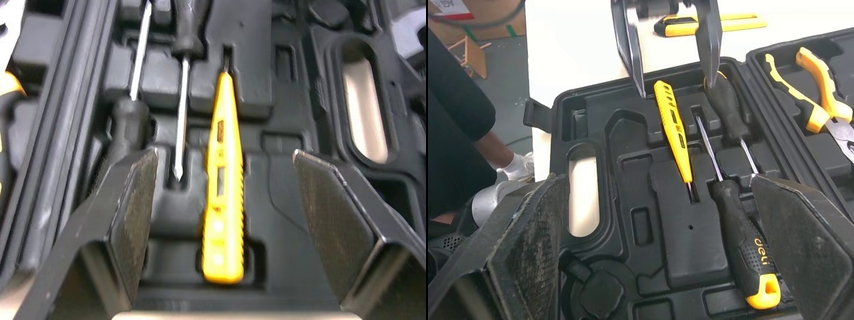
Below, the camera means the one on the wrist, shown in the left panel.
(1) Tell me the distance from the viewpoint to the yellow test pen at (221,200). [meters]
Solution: Approximately 0.128 m
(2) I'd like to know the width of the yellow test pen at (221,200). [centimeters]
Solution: Approximately 1.8 cm
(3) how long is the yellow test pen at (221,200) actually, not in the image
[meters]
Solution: Approximately 0.115 m
